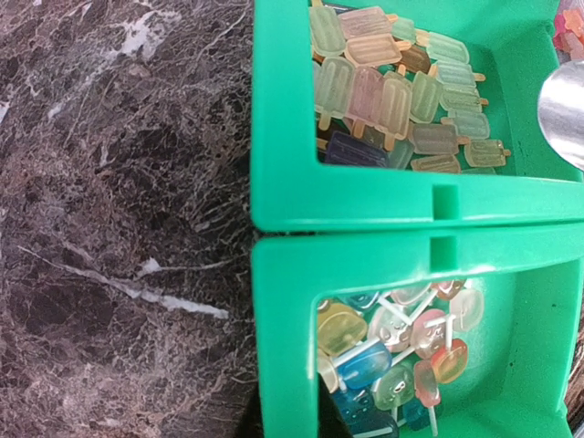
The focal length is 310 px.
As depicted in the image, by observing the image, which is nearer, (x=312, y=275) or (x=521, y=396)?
(x=312, y=275)

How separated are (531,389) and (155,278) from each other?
0.214 metres

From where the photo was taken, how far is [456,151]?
0.139 m

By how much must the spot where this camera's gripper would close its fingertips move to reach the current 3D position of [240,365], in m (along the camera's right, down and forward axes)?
(-0.024, 0.016, 0.048)

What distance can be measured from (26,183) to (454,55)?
23.9cm

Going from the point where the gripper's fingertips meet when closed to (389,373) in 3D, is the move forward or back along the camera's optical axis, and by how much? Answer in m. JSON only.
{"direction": "forward", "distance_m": 0.035}

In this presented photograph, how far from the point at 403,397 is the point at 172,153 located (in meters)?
0.160

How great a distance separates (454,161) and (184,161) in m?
0.129

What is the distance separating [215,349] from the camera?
0.138 m

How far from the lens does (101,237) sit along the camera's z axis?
12.8 centimetres

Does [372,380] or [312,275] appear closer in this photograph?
[312,275]

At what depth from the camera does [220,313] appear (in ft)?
0.451

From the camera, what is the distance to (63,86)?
4.75 inches

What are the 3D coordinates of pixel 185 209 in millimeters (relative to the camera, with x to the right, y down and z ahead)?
(-43, -5, 133)

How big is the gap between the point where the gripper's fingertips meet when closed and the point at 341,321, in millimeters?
39

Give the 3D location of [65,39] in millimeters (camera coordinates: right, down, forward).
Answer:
(-116, -96, 119)

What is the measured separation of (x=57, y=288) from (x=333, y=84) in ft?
0.541

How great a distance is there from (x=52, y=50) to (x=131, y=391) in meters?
0.186

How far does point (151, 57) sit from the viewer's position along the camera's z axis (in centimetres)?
12.7

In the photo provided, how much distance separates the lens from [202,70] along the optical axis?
13.0cm

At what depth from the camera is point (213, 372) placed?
138 mm

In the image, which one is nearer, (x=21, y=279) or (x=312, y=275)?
(x=312, y=275)

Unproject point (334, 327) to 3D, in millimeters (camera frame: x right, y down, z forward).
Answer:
(21, 44, 123)

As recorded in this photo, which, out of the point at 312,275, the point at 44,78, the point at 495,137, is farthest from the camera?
the point at 495,137

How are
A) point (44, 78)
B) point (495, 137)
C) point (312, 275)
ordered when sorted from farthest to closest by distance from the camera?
point (495, 137) → point (44, 78) → point (312, 275)

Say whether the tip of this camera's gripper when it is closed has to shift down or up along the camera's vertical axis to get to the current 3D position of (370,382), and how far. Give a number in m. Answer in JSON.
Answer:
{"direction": "down", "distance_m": 0.019}

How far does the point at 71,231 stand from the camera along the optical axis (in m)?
0.126
